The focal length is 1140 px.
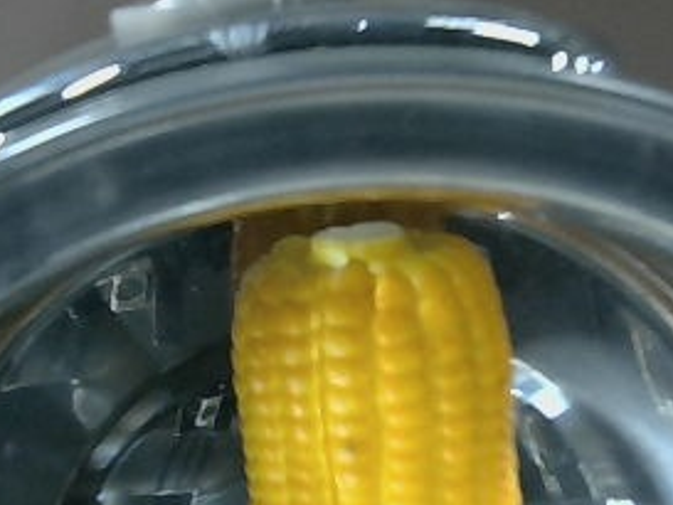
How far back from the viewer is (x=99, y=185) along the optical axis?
15.3cm

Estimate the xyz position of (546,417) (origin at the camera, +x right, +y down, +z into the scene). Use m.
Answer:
(0.046, 0.036, 0.248)

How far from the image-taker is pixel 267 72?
0.494ft

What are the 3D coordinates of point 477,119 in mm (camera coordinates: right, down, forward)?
(19, -18, 153)

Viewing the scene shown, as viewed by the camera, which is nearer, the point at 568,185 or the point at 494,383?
the point at 568,185

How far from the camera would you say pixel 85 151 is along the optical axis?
15.1 centimetres

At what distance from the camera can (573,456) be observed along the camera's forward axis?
251 millimetres

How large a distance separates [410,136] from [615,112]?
2.7cm

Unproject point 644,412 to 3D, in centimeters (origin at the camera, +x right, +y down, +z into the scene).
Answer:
(6.5, 3.4, 23.9)

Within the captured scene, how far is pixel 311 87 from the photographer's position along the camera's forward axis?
151 millimetres

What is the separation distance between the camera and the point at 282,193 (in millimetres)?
157

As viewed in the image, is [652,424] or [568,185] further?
[652,424]

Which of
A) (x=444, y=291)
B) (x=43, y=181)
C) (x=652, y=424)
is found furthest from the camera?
(x=652, y=424)

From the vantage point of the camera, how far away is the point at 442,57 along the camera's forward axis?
0.495 ft

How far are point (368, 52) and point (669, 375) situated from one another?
11.3 cm

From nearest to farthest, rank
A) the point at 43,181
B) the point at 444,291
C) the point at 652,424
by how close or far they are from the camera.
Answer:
the point at 43,181 → the point at 444,291 → the point at 652,424

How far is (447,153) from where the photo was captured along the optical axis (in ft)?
0.509

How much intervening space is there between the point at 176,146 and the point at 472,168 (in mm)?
40

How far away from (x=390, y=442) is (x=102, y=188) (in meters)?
0.069

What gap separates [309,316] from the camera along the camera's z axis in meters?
0.188

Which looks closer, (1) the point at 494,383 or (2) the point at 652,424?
(1) the point at 494,383

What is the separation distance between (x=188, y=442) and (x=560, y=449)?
0.083 meters
